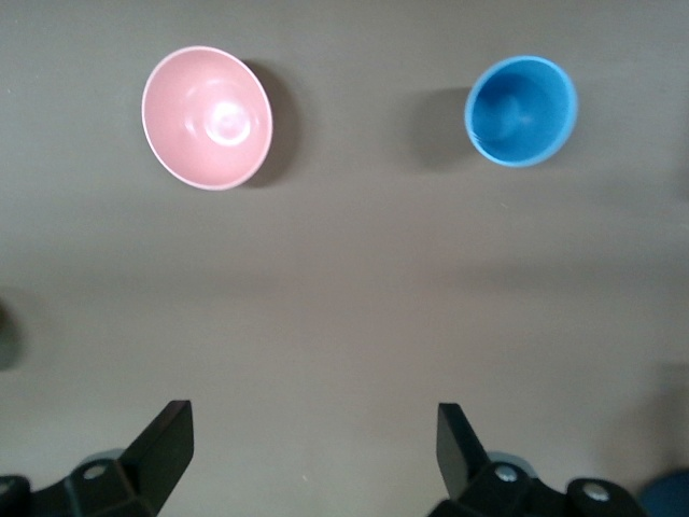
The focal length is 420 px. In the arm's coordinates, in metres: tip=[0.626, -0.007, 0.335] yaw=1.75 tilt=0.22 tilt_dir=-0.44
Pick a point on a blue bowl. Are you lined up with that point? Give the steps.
Blue bowl: at (520, 112)
Where the gripper would land: (371, 228)
Gap right in the image ≈ 0.151 m
Gap up in the image ≈ 0.124 m
Image right, in the arm's axes = (cos(yaw), sin(yaw)) = (cos(1.75), sin(1.75)) = (-0.178, 0.984)
Image up, in the arm's axes = (-sin(yaw), cos(yaw)) = (-0.984, -0.178)
Move = gap right · image right + gap up · image up = 0.151 · (-0.178, 0.984) + 0.124 · (-0.984, -0.178) = (-0.149, 0.127) m
Goal = tip + move = (0.626, -0.007) + (-0.149, 0.127) = (0.477, 0.120) m
Distance to move = √((-0.149)² + 0.127²) = 0.196 m
Lined up (within 0.02 m)? 0.196 ≥ 0.02, so no
